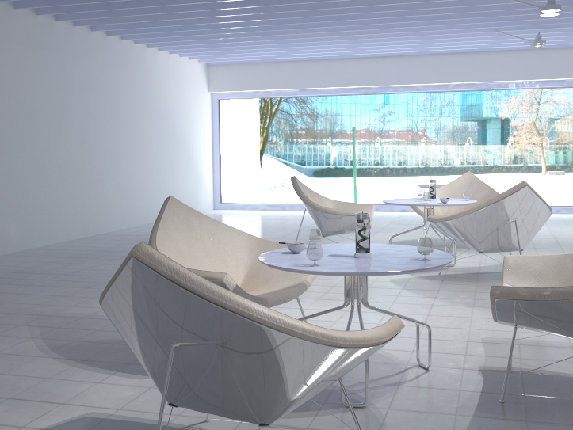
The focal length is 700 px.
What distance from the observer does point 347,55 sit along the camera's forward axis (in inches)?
422

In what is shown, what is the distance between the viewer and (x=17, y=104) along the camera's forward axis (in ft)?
23.5

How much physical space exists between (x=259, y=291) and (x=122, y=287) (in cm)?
171

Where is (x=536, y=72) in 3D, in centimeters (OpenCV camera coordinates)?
(370, -211, 1030)

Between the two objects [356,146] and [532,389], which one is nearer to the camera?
[532,389]

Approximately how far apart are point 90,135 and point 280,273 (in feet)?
17.9

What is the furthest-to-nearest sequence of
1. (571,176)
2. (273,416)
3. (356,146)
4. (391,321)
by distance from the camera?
(356,146) > (571,176) > (391,321) > (273,416)

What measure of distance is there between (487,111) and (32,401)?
10.8 metres

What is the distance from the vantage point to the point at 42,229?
760cm

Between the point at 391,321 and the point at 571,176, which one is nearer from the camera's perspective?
the point at 391,321

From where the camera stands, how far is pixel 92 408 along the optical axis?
274 cm

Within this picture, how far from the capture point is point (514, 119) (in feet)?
39.8

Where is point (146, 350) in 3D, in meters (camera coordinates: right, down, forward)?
(-0.40, 0.39, 2.03)

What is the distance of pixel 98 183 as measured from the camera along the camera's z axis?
8635 mm

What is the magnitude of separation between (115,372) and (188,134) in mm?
8191

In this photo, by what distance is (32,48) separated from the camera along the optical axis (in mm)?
7381

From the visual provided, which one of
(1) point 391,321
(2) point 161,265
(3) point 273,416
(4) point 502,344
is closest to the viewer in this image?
(2) point 161,265

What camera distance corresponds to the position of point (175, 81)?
10626 mm

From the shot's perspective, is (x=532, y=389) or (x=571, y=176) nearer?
(x=532, y=389)

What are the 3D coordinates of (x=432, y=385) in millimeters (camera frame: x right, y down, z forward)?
(610, 712, 2944)

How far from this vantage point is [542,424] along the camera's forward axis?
2.51 meters

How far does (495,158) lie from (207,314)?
11261 millimetres

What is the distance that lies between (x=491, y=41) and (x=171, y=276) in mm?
8979
